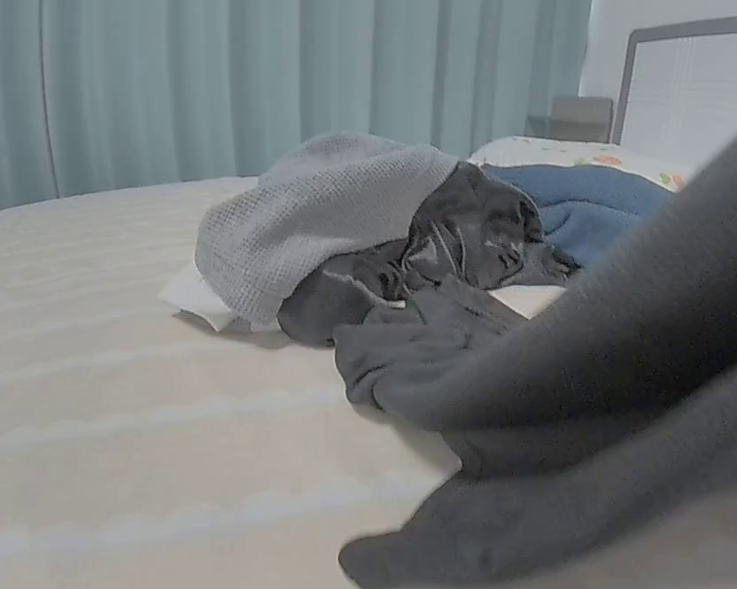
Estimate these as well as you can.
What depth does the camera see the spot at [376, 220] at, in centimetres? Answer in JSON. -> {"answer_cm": 34.0}
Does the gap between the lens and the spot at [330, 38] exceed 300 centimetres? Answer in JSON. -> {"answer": false}
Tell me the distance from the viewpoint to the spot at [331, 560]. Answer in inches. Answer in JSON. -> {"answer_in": 5.8}
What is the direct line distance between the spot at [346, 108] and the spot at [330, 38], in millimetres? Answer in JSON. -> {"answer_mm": 215}
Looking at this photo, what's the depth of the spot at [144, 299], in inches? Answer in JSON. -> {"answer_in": 15.6}
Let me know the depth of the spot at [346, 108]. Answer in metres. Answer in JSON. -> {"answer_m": 1.431}
